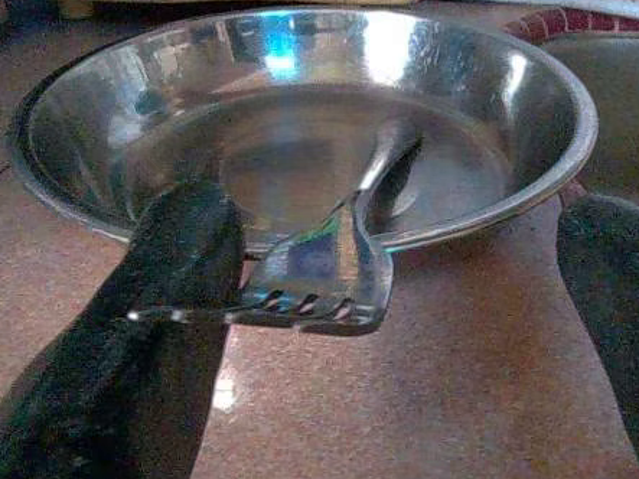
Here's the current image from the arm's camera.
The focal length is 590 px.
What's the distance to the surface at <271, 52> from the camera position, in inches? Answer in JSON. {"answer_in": 9.0}
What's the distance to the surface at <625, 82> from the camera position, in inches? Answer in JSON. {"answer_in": 13.7}
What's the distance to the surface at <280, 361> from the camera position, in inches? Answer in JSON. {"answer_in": 5.3}
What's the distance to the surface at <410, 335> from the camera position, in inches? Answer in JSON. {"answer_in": 5.4}
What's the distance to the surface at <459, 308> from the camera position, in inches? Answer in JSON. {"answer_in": 5.7}
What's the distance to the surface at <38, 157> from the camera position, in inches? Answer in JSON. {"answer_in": 5.9}
